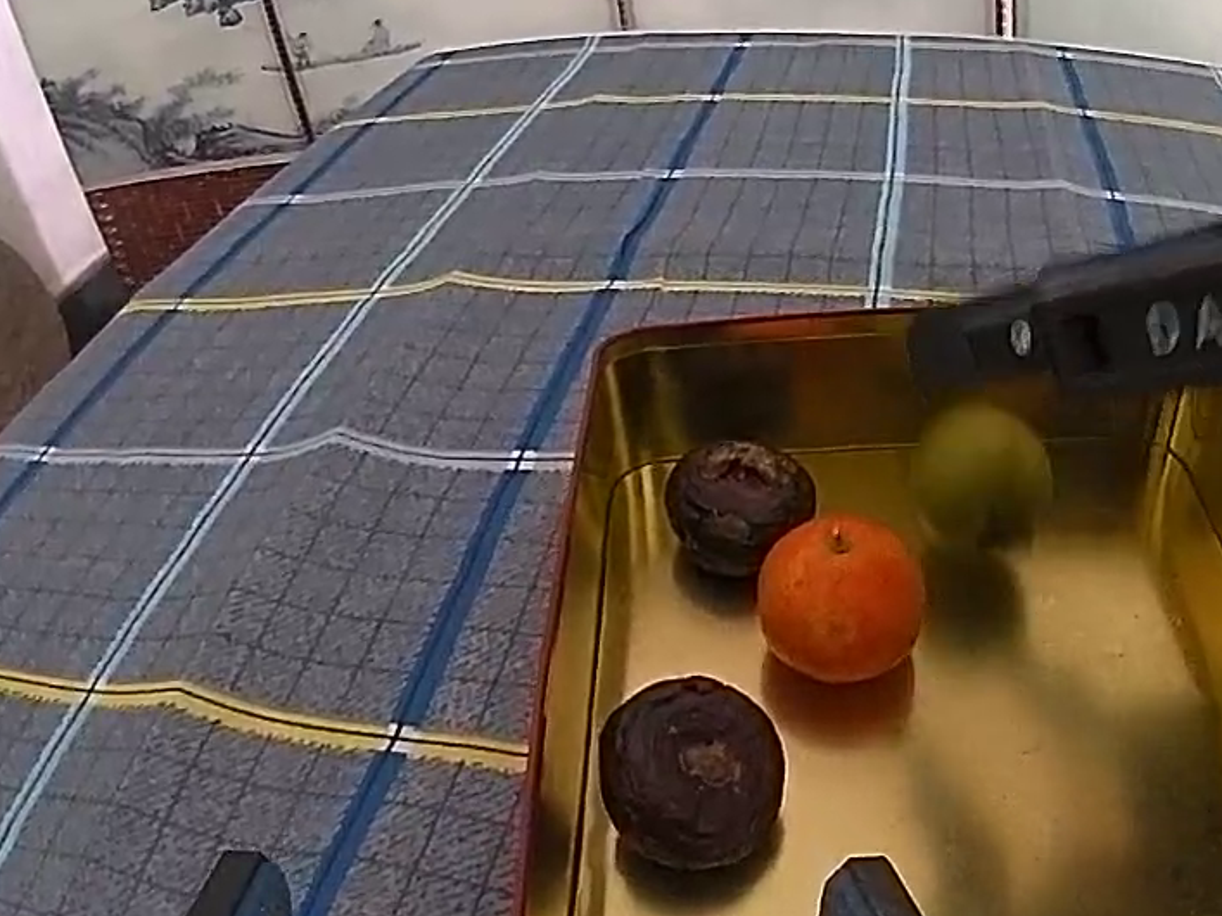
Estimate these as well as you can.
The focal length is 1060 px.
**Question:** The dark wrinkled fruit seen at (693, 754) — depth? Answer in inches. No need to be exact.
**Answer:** 8 inches.

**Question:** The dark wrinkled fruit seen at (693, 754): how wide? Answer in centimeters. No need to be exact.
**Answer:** 4 centimeters.

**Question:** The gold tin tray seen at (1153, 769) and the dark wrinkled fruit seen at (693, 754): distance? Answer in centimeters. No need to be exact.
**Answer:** 11 centimeters.

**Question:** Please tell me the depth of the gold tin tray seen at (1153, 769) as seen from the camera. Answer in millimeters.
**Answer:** 213 millimeters.

